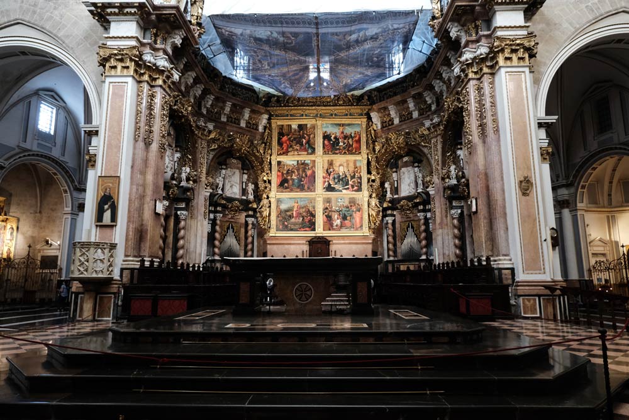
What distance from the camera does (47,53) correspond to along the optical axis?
1362cm

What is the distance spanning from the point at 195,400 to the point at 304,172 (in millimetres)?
16683

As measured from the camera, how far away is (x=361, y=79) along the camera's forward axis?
17828mm

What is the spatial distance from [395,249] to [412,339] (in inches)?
570

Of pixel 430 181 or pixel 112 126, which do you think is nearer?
pixel 112 126

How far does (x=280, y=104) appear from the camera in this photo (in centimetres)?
2067

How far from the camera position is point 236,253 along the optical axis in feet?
63.4

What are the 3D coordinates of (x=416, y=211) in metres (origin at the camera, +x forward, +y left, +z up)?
(19.25, -4.82, -0.06)

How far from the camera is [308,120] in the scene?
20.6m

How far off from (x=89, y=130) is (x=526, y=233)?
43.0ft

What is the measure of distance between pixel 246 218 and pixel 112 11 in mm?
10553

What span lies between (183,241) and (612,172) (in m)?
21.3

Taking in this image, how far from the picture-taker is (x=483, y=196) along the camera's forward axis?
12.2 meters

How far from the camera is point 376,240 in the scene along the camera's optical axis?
20156mm

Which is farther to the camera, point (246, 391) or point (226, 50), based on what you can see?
point (226, 50)

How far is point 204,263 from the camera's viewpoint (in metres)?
16.1

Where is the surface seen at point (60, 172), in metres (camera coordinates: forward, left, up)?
(21.28, 13.31, 1.98)

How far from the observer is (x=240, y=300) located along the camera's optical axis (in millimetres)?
8430

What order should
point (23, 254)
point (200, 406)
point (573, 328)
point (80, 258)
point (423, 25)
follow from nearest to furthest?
point (200, 406) < point (573, 328) < point (80, 258) < point (423, 25) < point (23, 254)

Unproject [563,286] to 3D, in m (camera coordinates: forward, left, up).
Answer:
(10.56, -6.49, -1.98)

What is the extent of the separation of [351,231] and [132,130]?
10.7 meters

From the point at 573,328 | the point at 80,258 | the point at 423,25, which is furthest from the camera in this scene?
the point at 423,25

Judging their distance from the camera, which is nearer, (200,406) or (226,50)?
(200,406)
